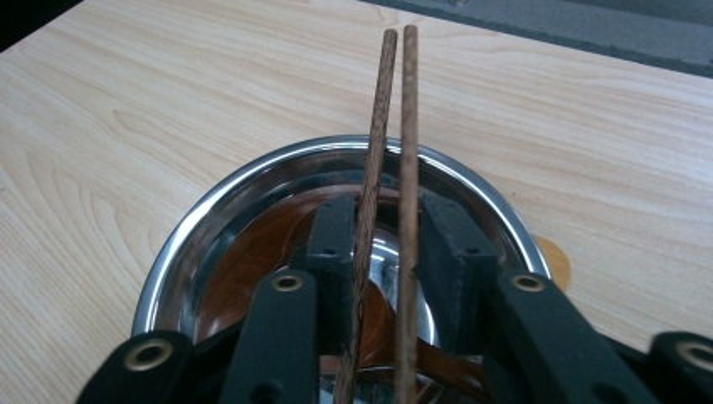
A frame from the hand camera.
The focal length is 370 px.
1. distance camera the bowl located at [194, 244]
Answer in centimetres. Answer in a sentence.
The camera is 13.8 cm from the bowl located at [194, 244].
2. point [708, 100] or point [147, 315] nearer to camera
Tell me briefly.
point [147, 315]
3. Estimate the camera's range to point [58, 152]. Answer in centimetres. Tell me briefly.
Depth: 24.0 cm.
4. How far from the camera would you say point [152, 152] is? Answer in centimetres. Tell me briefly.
Somewhere near 23.1 cm.
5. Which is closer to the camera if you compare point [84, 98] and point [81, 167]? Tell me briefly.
Point [81, 167], it seems.
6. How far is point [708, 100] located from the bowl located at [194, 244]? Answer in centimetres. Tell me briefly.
About 28.2 cm apart.
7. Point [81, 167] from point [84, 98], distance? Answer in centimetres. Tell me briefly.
Just about 7.1 cm.
